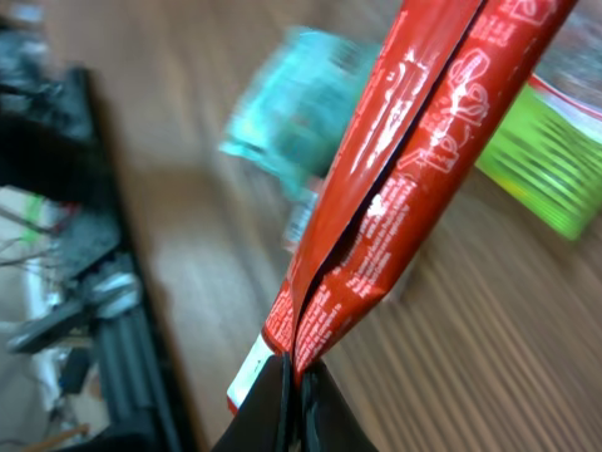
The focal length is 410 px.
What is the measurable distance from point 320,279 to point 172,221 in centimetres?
28.8

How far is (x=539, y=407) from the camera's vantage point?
0.209 meters

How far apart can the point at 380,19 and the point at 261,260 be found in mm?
199

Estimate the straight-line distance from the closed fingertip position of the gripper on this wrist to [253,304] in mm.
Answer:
202

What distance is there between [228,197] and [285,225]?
0.190 ft

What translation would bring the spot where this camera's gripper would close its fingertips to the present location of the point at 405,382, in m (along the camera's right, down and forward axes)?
(0.063, 0.057, 0.143)

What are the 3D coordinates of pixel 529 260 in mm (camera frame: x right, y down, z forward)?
(126, 19, 225)

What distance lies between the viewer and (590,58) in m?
0.232

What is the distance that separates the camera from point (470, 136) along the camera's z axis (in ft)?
0.219

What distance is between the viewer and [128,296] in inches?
12.65

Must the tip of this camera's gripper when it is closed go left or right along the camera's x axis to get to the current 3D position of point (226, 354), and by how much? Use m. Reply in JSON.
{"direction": "left", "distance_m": 0.053}

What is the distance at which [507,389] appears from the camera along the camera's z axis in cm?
21.6

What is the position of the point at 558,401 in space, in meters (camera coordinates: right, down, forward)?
(0.130, 0.089, 0.206)

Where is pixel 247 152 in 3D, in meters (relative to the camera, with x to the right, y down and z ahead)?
(-0.039, -0.054, 0.297)

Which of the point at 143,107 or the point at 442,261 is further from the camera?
the point at 143,107

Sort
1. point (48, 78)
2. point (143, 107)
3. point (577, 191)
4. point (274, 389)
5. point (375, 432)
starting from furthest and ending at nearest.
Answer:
1. point (48, 78)
2. point (143, 107)
3. point (375, 432)
4. point (577, 191)
5. point (274, 389)

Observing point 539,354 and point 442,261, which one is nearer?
point 539,354

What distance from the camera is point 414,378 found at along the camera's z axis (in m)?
0.237

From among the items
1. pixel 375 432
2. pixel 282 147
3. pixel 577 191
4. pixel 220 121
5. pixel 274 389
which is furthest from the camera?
pixel 220 121

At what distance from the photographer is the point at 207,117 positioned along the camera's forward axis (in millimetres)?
353

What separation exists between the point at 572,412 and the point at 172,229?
29.5 cm

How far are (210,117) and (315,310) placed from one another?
306 mm

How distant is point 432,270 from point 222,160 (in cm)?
18.8

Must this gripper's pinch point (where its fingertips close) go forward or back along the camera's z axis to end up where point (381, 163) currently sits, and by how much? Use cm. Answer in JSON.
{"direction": "back", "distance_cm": 2.3}

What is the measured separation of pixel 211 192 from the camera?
33.3cm

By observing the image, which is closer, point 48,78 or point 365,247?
point 365,247

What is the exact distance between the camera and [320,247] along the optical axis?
0.259 ft
